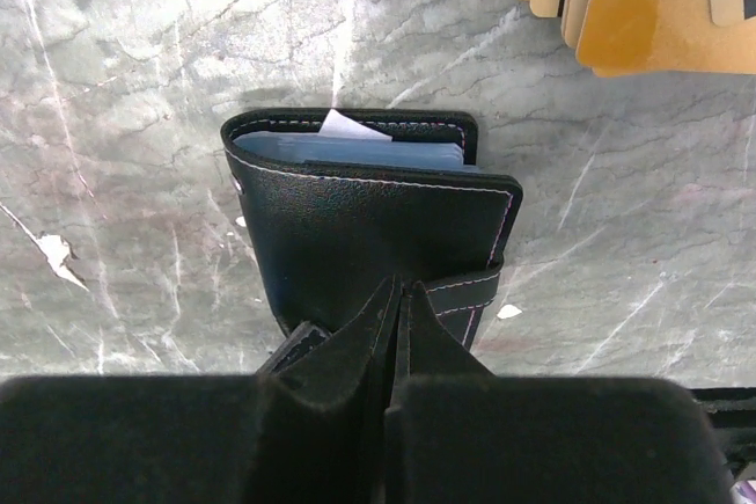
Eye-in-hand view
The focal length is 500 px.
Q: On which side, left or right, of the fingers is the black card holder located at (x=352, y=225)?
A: left
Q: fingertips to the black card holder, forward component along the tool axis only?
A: 1.2 cm
